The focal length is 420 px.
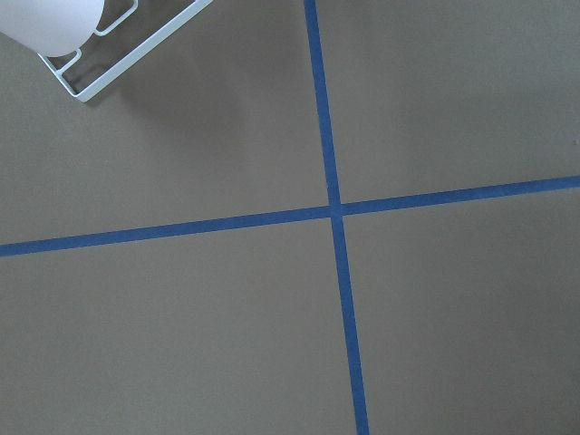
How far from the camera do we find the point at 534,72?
0.354 meters

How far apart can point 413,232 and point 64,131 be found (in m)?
0.310

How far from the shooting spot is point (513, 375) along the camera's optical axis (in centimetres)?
34.1

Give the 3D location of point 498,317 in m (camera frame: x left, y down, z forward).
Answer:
(-0.170, 0.080, 0.344)

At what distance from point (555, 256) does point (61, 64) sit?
1.473 feet

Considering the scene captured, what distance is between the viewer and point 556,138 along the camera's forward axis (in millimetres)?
350

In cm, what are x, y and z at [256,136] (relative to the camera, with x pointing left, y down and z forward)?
(2.8, -7.1, 35.8)

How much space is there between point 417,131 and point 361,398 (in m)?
0.225

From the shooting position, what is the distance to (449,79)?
355 mm

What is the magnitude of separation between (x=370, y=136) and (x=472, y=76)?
100 mm

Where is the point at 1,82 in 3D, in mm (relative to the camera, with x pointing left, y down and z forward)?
(254, -121, 368)

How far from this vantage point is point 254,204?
35.5 centimetres

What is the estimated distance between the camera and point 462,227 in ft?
1.145

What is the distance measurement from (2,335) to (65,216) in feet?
0.378

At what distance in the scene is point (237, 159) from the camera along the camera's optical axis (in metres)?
0.358

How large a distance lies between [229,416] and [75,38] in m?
0.304

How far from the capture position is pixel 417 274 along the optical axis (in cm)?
34.8

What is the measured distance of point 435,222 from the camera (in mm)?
350
